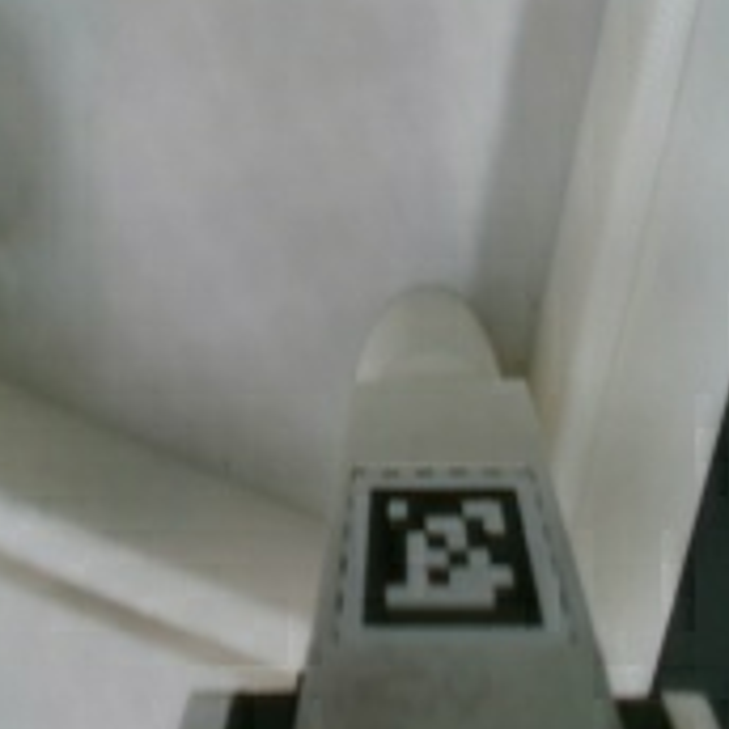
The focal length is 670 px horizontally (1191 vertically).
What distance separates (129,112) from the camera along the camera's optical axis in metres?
0.136

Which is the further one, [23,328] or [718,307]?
[23,328]

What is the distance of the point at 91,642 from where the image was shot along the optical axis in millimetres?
131

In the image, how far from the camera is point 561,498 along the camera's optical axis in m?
0.119

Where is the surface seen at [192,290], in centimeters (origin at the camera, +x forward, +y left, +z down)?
(14.2, 3.6, -0.9)

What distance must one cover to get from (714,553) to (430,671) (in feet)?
0.370

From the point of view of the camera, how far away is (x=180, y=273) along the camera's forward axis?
14.2 cm

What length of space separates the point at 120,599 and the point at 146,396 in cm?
2.8

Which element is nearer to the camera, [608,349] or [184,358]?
[608,349]

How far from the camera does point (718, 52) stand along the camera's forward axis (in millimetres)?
105

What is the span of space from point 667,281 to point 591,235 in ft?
0.044

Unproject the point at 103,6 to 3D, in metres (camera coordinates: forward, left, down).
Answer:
(0.133, 0.050, -0.039)

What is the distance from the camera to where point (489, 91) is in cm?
13.3

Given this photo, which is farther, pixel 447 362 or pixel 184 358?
pixel 184 358

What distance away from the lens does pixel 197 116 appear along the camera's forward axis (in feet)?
0.447

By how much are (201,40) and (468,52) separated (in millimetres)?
52

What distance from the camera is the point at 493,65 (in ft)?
0.434

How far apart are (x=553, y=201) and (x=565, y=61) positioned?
0.016 m

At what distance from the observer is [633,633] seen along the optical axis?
0.405 ft

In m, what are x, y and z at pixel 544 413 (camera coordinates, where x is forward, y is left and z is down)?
(0.127, -0.034, 0.005)

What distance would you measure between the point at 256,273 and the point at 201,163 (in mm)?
16
